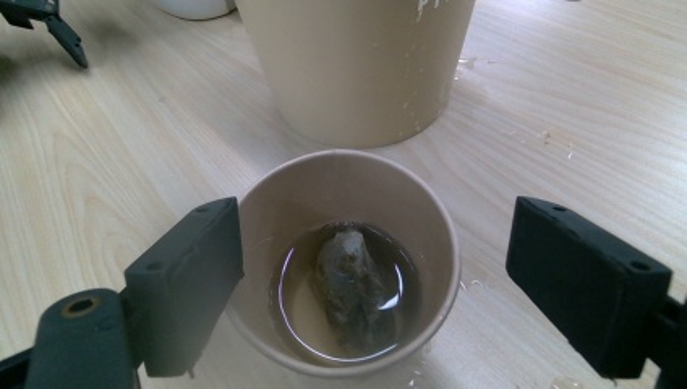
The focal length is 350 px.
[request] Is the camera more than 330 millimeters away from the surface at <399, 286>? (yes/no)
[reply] no
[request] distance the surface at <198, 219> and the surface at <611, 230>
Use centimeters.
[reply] ~21.2 centimeters
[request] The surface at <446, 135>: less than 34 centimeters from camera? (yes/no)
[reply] yes
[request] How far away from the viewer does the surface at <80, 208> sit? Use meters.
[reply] ~0.228 meters
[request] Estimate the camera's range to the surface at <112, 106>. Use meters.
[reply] ~0.288 meters
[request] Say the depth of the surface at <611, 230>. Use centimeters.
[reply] ~19.1 centimeters
